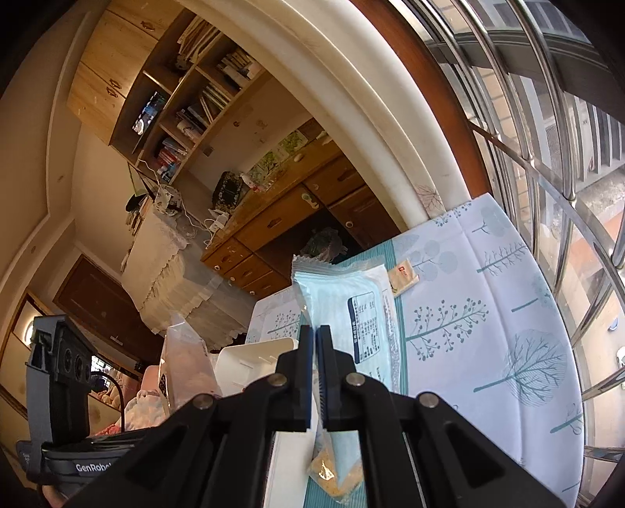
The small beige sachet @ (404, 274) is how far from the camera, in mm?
374 mm

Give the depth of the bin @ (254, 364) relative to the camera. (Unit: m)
0.510 m

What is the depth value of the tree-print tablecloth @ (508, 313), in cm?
22.8 cm

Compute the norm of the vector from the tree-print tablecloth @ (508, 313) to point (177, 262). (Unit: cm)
163.3 cm

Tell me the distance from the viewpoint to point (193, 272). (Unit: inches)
55.8 in

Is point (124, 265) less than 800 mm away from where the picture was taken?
no

